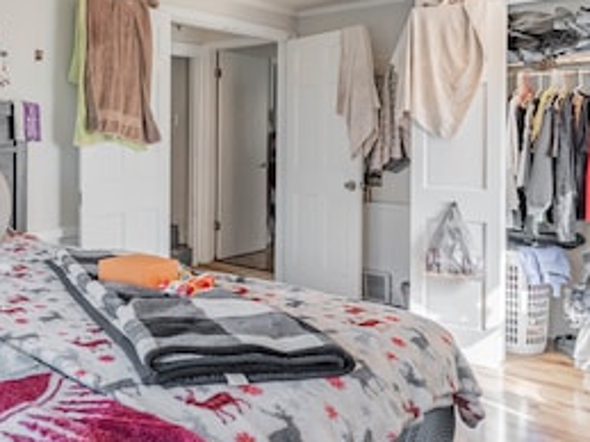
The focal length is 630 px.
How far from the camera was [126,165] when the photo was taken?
353 cm

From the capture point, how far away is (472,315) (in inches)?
155

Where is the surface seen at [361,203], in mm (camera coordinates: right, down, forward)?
(407, -139, 4533)

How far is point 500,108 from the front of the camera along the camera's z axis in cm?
375

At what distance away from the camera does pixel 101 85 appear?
320 centimetres

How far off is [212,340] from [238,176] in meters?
5.07

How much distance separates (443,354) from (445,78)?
8.45 feet

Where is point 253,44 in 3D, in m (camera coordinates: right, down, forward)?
(-0.39, -1.61, 5.63)

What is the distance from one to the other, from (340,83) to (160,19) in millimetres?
1387

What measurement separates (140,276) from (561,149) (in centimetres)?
284

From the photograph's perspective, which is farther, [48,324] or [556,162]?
[556,162]

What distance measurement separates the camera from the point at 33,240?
242cm

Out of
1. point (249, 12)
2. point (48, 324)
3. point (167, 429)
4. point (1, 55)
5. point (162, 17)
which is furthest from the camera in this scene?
point (249, 12)

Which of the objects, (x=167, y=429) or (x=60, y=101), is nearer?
(x=167, y=429)

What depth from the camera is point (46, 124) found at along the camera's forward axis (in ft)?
10.1

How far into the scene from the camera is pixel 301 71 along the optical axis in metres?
4.67

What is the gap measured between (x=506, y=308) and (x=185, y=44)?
3.32 meters

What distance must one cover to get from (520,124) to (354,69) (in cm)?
109

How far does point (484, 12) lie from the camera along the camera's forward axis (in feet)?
12.1

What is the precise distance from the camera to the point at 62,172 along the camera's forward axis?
3229mm

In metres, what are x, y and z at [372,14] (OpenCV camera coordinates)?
(0.52, -1.50, 4.63)

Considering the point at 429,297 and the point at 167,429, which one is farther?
the point at 429,297

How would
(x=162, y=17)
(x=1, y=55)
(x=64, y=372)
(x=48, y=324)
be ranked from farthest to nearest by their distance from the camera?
(x=162, y=17)
(x=1, y=55)
(x=48, y=324)
(x=64, y=372)
